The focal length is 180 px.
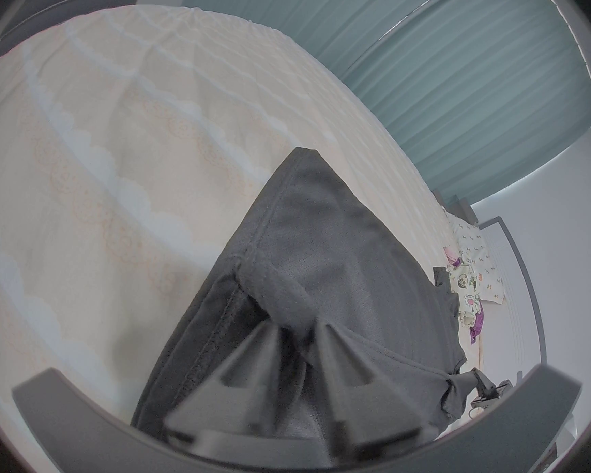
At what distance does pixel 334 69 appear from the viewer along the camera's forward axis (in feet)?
3.067

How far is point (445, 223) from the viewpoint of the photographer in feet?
2.917

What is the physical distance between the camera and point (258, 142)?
0.474 feet

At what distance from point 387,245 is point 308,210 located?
13.5 cm

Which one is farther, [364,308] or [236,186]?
[364,308]

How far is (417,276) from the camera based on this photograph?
0.246 meters

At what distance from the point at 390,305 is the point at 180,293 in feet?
0.633

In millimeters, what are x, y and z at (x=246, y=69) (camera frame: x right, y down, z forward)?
(-75, -252, 198)

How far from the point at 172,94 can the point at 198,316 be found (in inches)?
6.69

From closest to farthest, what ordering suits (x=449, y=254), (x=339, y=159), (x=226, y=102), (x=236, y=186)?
(x=236, y=186) < (x=226, y=102) < (x=339, y=159) < (x=449, y=254)

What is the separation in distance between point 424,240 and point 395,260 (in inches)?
9.88

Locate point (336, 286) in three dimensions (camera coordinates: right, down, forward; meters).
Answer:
(0.031, 0.038, 0.130)

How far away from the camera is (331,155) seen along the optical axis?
22.0 centimetres

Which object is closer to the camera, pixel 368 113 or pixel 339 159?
pixel 339 159

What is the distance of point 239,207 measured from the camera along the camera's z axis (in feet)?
0.365

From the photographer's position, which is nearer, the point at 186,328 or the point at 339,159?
the point at 186,328

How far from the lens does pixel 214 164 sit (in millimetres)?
110

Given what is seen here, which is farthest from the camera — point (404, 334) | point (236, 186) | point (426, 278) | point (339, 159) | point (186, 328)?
point (426, 278)

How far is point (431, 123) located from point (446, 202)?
83.6 cm

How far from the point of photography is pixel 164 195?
84 millimetres

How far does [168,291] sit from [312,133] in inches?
9.16

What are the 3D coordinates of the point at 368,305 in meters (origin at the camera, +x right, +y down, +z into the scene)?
(0.066, 0.062, 0.148)

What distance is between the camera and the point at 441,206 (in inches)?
44.41
